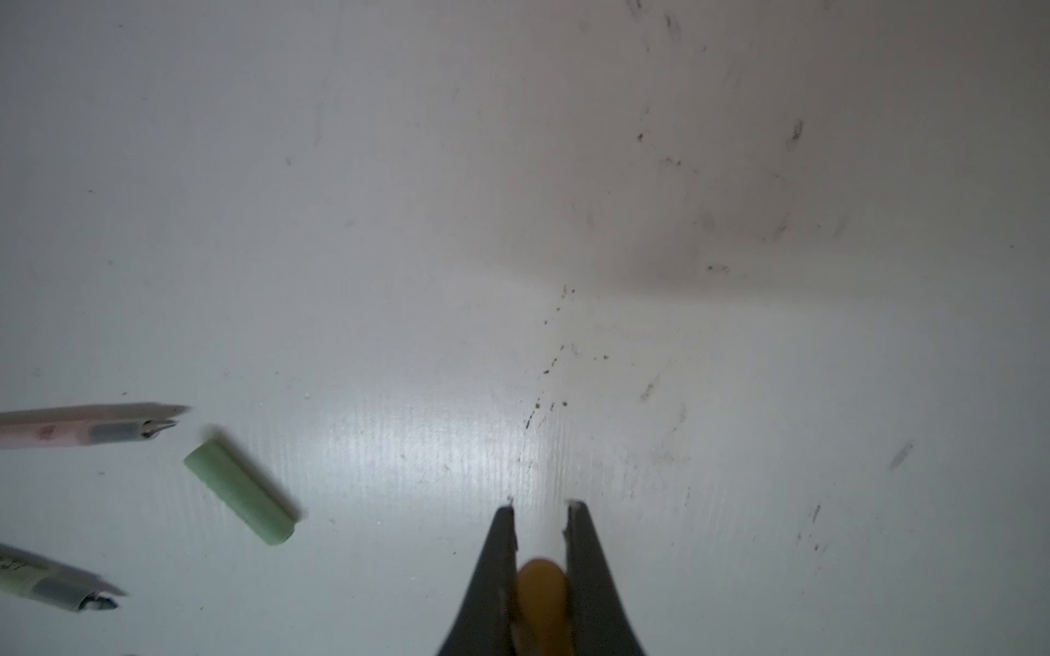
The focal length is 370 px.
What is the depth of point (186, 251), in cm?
16.3
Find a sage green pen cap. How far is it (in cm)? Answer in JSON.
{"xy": [213, 463], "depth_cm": 17.4}
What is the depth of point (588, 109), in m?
0.144
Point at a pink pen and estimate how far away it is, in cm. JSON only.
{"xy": [140, 429], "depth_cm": 17.2}
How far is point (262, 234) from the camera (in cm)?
16.0
